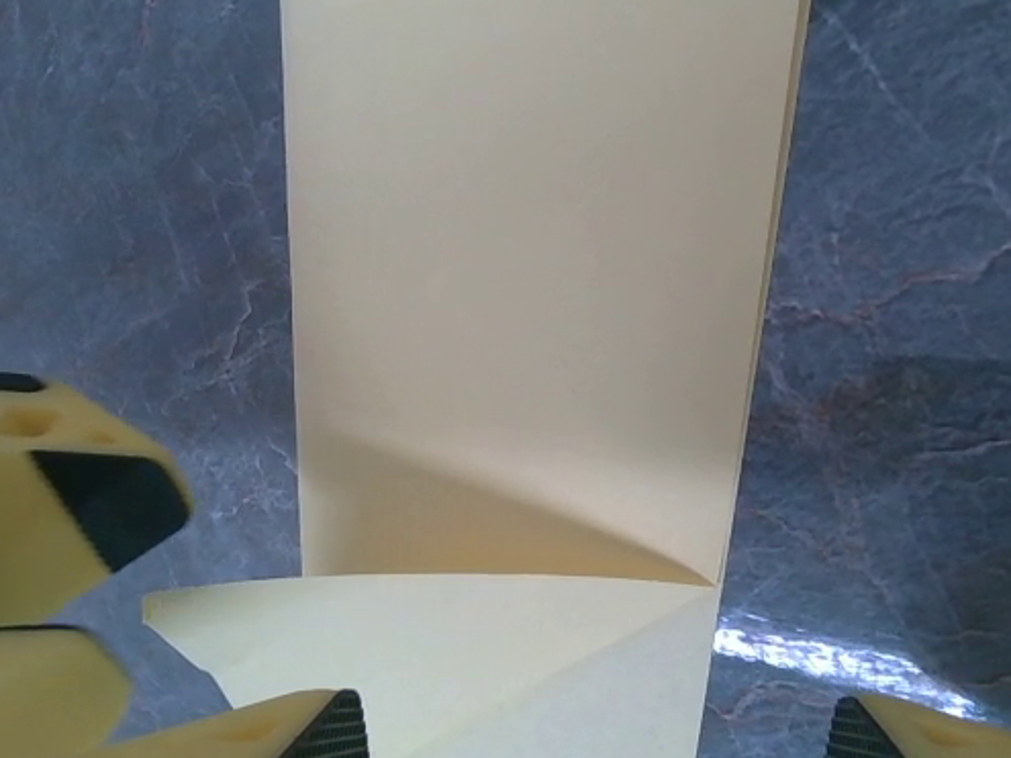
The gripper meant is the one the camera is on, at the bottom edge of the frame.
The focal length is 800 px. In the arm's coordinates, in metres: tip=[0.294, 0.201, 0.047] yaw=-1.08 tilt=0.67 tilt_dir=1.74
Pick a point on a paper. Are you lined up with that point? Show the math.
Paper: pixel (534, 703)
Going straight down, the gripper lands at: (724, 621)
Offset right in the picture: about -0.037 m
Offset up in the picture: about -0.028 m
Picture right, in the arm's axes = (cos(yaw), sin(yaw)) = (cos(-1.08), sin(-1.08)) = (0.471, -0.882)
Picture up, in the arm's axes = (-sin(yaw), cos(yaw)) = (0.882, 0.471)
Move = offset right * picture right + offset up * picture up = -0.037 * (0.471, -0.882) + (-0.028) * (0.882, 0.471) = (-0.042, 0.019) m
Goal = tip + move = (0.294, 0.201) + (-0.042, 0.019) = (0.252, 0.220) m
Length of the move = sqrt((-0.042)^2 + 0.019^2) = 0.046 m
Lined up (within 0.02 m)? 0.046 >= 0.02, so no
